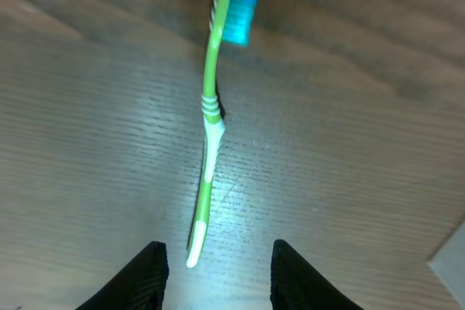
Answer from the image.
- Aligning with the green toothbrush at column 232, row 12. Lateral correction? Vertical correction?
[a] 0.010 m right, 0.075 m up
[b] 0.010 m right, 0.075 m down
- a
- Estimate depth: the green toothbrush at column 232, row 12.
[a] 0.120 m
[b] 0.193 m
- a
